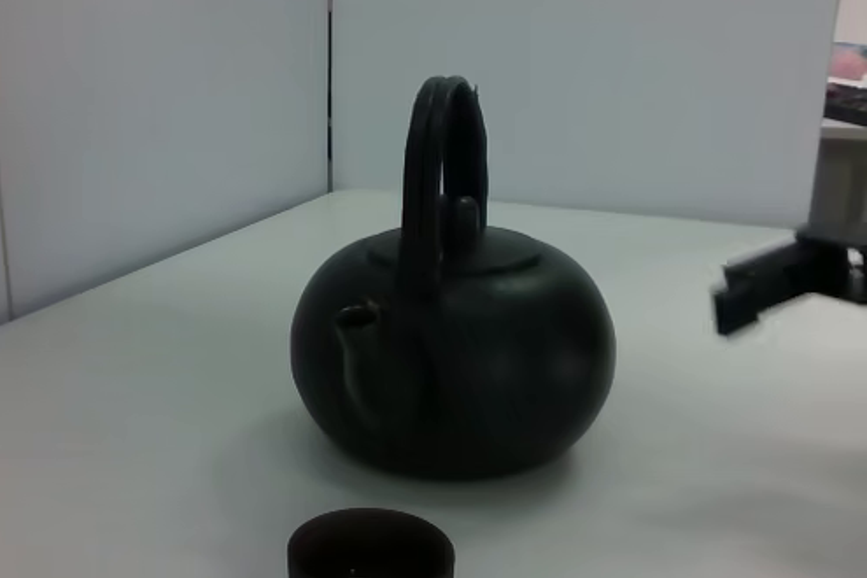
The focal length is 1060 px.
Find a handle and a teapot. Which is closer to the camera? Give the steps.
Handle: pixel (456, 121), depth: about 43.3 cm
Teapot: pixel (452, 340), depth: about 39.1 cm
Depths: 39.1 < 43.3
Closer: teapot
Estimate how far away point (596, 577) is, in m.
0.36
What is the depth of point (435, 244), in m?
0.40
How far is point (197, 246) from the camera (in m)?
0.82
